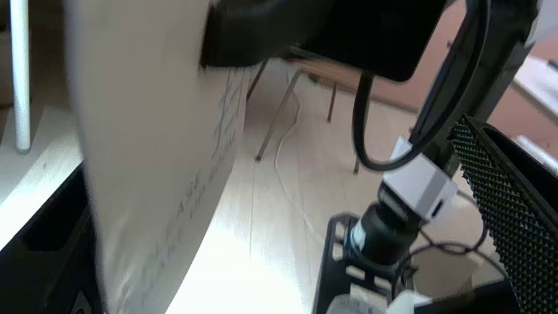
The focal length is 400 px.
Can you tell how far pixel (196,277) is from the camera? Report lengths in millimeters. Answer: 1180
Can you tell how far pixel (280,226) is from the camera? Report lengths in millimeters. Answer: 1482
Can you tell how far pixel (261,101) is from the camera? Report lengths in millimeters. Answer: 2118
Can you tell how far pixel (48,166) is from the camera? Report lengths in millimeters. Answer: 1270
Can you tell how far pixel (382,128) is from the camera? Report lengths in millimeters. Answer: 2397
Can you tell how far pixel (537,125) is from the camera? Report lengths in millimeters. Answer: 2801
